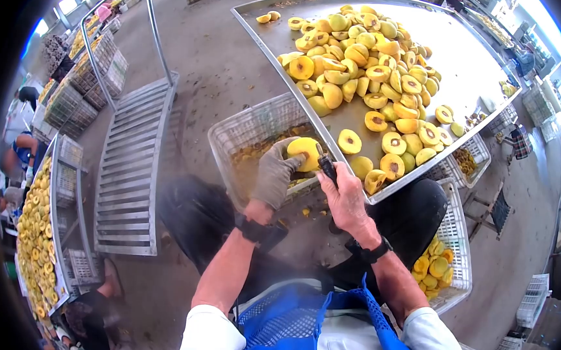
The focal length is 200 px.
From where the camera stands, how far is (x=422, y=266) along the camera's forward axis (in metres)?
0.587

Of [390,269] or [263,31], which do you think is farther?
[263,31]

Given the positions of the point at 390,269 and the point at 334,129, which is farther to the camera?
the point at 334,129

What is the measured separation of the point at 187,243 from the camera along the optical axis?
1.199 ft

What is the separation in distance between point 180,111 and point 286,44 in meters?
0.785

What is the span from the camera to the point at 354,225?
1.075 ft

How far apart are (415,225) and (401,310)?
0.190m

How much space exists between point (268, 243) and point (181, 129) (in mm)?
944

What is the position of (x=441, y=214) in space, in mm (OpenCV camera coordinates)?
(378, 89, 348)

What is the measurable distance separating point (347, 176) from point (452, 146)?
43.6cm

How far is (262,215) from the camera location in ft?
1.163

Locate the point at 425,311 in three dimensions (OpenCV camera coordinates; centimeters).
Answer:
(26.2, 24.9, 22.4)

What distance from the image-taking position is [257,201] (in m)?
0.354

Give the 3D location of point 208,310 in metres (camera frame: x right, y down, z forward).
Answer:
(-0.120, 0.213, 0.248)

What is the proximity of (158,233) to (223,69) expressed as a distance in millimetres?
1039

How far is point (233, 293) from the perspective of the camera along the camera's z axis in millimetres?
322

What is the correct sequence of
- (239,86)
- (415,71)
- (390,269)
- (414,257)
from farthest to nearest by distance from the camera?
(239,86)
(415,71)
(414,257)
(390,269)

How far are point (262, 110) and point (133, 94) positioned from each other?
929 mm

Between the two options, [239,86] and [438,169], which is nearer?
[438,169]

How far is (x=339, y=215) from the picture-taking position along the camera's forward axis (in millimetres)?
341

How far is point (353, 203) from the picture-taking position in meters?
0.333

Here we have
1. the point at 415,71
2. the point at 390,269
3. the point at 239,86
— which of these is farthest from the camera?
the point at 239,86

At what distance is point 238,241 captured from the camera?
335 millimetres
